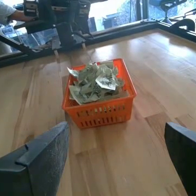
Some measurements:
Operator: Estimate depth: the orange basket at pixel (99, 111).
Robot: Close to 27.5 cm.
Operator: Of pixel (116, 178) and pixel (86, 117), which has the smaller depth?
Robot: It's pixel (116, 178).
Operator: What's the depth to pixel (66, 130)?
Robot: Depth: 9.9 cm.
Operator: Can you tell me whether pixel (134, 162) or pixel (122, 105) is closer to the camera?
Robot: pixel (134, 162)
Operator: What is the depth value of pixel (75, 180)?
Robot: Its depth is about 22.8 cm.
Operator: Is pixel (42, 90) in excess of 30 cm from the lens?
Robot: yes
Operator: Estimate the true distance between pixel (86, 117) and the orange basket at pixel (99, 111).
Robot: Approximately 2.5 cm.
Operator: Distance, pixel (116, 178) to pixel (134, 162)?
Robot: 3.3 cm or so.
